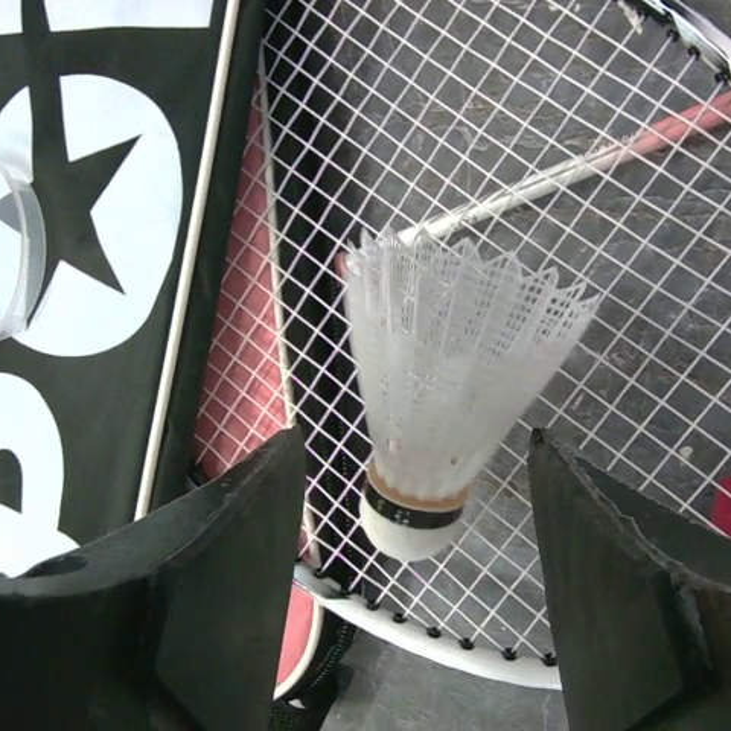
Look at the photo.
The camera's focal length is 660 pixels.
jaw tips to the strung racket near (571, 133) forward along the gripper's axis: 0.09 m
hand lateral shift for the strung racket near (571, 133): 0.04 m right
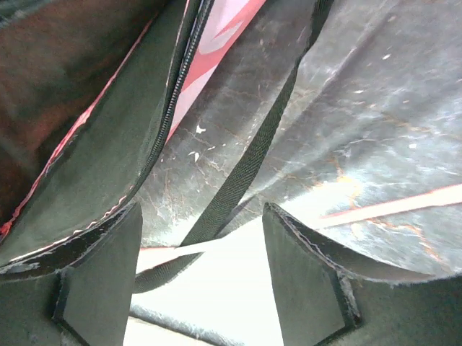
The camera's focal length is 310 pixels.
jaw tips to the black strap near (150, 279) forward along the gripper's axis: 0.03 m
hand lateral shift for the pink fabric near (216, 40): 0.01 m right
